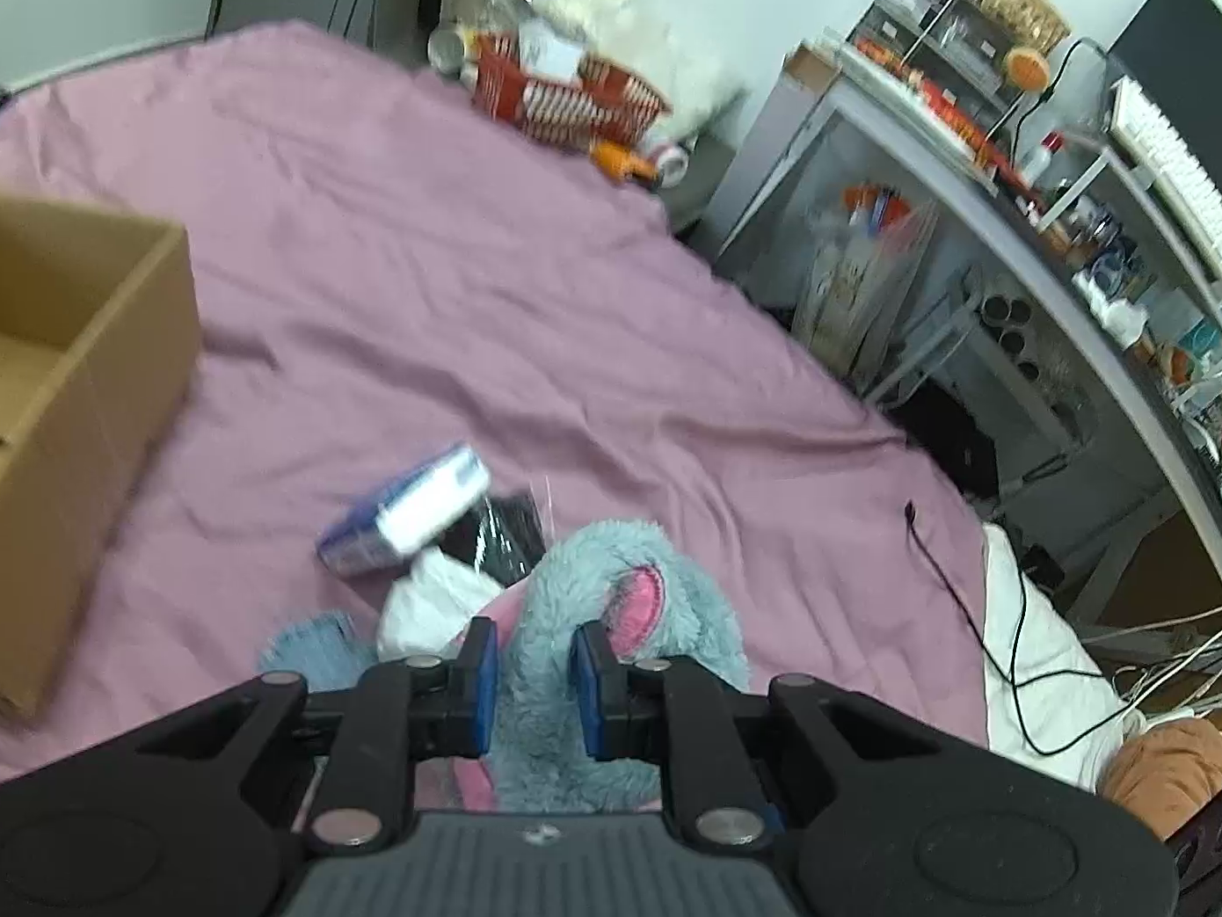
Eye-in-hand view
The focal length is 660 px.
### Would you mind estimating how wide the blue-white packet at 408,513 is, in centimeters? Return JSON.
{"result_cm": 2.5}

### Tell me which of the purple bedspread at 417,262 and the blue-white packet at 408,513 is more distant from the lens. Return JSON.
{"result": "purple bedspread"}

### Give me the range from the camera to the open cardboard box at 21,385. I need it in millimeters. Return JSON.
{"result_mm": 250}

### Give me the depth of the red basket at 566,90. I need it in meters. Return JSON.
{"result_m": 0.550}

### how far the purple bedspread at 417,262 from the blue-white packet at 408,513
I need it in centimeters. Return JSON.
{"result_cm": 23.4}

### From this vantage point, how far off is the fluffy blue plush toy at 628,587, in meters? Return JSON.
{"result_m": 0.154}

